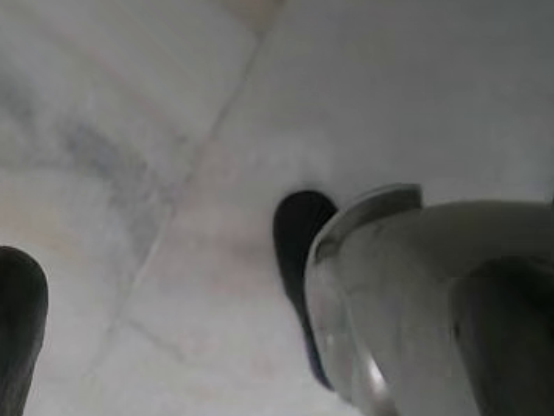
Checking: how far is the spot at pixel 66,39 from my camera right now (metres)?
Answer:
Around 0.60 metres.
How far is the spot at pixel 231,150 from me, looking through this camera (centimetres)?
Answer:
Roughly 59 centimetres.
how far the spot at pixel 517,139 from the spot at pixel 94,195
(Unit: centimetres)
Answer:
I get 39 centimetres.
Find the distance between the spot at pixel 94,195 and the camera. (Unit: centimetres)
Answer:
Somewhere near 58 centimetres.
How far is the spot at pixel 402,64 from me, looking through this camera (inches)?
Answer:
The spot at pixel 402,64 sits about 24 inches away.
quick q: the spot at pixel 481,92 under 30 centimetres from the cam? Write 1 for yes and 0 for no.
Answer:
0
